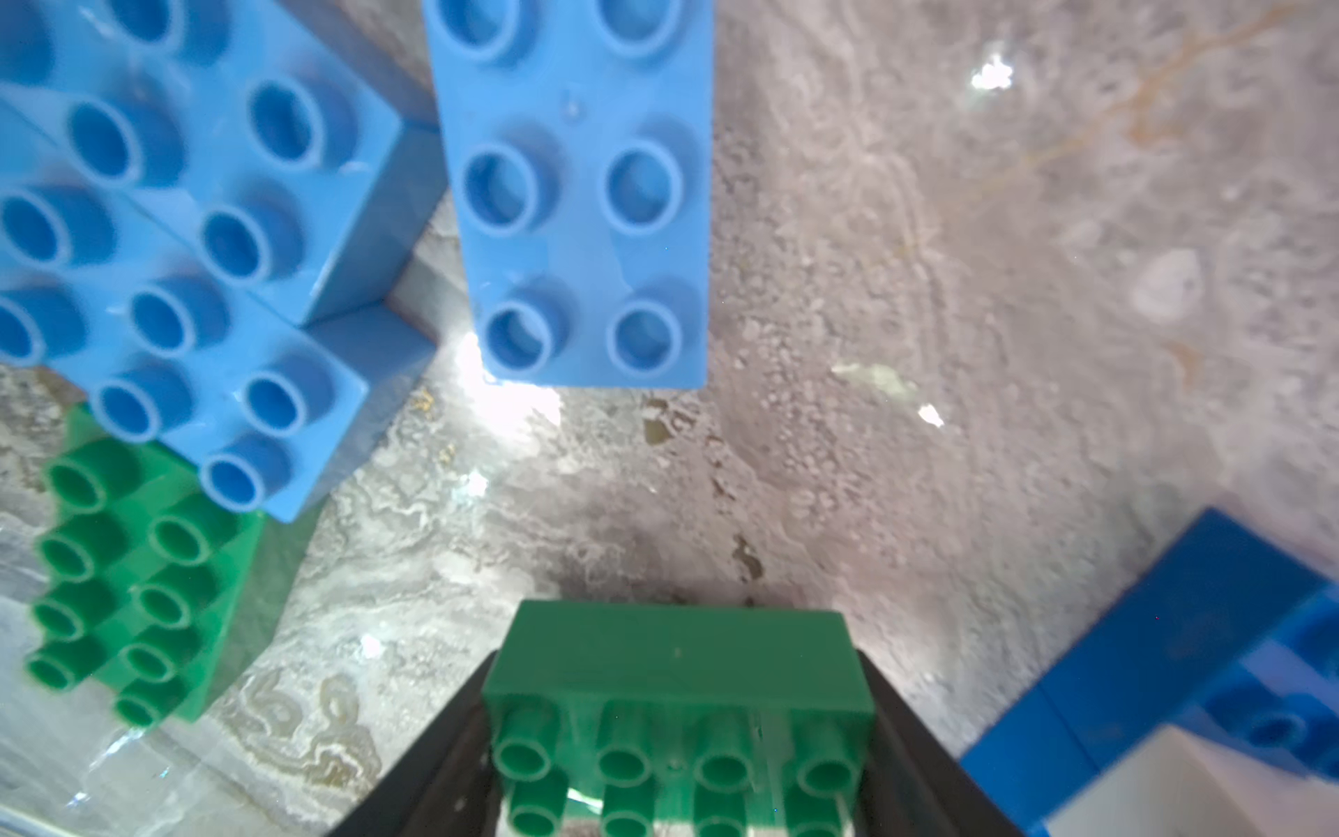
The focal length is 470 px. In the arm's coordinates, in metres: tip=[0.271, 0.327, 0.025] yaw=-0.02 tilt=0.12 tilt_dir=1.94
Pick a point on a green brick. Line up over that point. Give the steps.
Green brick: at (160, 608)
Going straight down, the gripper lands at: (675, 628)
Gap right in the image ≈ -0.090 m
Gap up in the image ≈ 0.020 m
Image right, in the arm's axes = (cos(yaw), sin(yaw)) = (cos(-0.02), sin(-0.02)) = (1.000, -0.020)
Image up, in the arm's axes = (-sin(yaw), cos(yaw)) = (0.020, 1.000)
Move = gap right * image right + gap up * image up = -0.090 * (1.000, -0.020) + 0.020 * (0.020, 1.000) = (-0.090, 0.022) m
Target = tip + move = (0.271, 0.327) + (-0.090, 0.022) = (0.181, 0.349) m
Length of the move = sqrt((-0.090)^2 + 0.022^2) = 0.093 m
Lined up already (within 0.02 m)? 0.093 >= 0.02, so no
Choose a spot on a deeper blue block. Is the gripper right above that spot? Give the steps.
Deeper blue block: at (574, 88)
Going straight down, the gripper lands at: (675, 628)
Gap right in the image ≈ -0.012 m
Gap up in the image ≈ 0.094 m
Image right, in the arm's axes = (cos(yaw), sin(yaw)) = (cos(-0.02), sin(-0.02)) = (1.000, -0.020)
Image up, in the arm's axes = (-sin(yaw), cos(yaw)) = (0.020, 1.000)
Move = gap right * image right + gap up * image up = -0.012 * (1.000, -0.020) + 0.094 * (0.020, 1.000) = (-0.010, 0.094) m
Target = tip + move = (0.271, 0.327) + (-0.010, 0.094) = (0.261, 0.421) m
Length of the move = sqrt((-0.010)^2 + 0.094^2) = 0.095 m
Lined up (within 0.02 m)? 0.095 >= 0.02, so no
